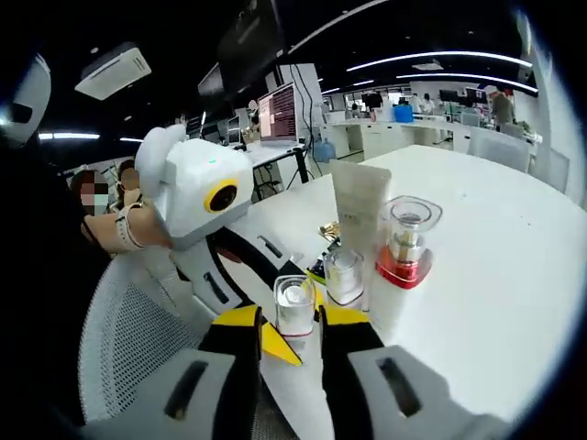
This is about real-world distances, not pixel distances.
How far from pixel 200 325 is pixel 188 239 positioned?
0.21 meters

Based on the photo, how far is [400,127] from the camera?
6.881 feet

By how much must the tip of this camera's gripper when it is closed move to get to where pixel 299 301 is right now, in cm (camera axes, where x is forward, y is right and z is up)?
(-0.1, -0.6, -0.2)

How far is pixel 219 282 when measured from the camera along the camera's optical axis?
0.13 meters

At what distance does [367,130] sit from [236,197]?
3143mm

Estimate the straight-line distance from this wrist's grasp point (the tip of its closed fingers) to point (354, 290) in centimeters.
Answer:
4.7

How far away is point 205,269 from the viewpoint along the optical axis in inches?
5.20

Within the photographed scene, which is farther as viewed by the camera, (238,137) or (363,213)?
(238,137)

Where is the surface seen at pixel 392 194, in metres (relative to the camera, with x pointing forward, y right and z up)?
(0.465, 0.268, 0.066)

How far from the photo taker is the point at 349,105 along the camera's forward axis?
4.76 metres

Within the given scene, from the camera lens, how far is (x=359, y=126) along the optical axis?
323.1 centimetres

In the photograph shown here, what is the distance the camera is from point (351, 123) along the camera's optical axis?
2.92 m

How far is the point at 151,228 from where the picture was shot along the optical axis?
152mm

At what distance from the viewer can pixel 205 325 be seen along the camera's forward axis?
0.814 ft

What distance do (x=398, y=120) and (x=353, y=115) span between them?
1380 mm

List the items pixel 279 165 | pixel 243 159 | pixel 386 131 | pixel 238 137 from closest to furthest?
pixel 243 159 < pixel 238 137 < pixel 279 165 < pixel 386 131

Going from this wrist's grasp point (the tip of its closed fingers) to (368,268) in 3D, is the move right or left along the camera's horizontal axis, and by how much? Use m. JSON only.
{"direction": "right", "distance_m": 0.051}

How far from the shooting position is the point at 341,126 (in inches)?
123.41

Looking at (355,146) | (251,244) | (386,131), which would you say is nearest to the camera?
(251,244)

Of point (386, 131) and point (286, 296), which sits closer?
point (286, 296)

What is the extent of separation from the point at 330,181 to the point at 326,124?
10.516 feet

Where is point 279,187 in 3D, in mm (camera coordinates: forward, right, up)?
(2205, -145, 370)

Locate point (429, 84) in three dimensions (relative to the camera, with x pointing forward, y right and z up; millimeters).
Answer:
(3223, 3726, 3650)

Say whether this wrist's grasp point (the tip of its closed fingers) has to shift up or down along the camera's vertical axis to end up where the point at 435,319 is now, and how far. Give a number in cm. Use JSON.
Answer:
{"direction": "down", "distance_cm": 6.9}

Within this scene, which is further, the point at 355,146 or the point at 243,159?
the point at 355,146

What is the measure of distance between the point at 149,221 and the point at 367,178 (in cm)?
19.4

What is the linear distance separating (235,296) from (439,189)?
1.865 feet
